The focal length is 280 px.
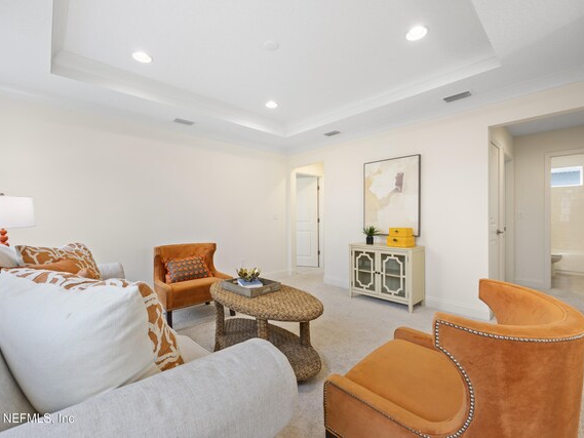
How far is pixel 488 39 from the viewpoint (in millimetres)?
2277

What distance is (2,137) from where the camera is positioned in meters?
2.78

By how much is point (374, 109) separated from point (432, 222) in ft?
5.30

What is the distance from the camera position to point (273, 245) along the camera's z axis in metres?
5.21

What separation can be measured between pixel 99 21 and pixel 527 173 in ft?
19.1

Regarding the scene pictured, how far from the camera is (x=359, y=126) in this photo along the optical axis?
4.12 m

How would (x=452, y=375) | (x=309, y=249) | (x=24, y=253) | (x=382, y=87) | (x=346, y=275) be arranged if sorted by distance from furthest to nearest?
(x=309, y=249) → (x=346, y=275) → (x=382, y=87) → (x=24, y=253) → (x=452, y=375)

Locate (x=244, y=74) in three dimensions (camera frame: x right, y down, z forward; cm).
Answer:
(-49, -151, 286)

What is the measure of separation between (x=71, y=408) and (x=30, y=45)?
9.13ft

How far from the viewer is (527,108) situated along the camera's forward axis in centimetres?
283

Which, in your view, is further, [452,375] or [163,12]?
[163,12]

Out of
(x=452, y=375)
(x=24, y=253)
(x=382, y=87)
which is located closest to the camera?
(x=452, y=375)

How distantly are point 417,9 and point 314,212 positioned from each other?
4.66 metres

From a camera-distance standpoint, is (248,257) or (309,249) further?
(309,249)

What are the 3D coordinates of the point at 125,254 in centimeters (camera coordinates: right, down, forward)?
(-212, 46, 350)

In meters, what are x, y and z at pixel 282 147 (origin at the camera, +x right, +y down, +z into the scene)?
(-0.18, -1.36, 5.21)

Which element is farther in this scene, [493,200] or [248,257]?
[248,257]

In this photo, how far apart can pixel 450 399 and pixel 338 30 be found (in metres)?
2.49

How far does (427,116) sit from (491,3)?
1.85 meters

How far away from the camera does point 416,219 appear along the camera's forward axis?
3.66m

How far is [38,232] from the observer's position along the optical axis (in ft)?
9.67

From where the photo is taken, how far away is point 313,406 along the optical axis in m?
1.69

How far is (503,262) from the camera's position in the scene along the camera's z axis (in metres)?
4.11
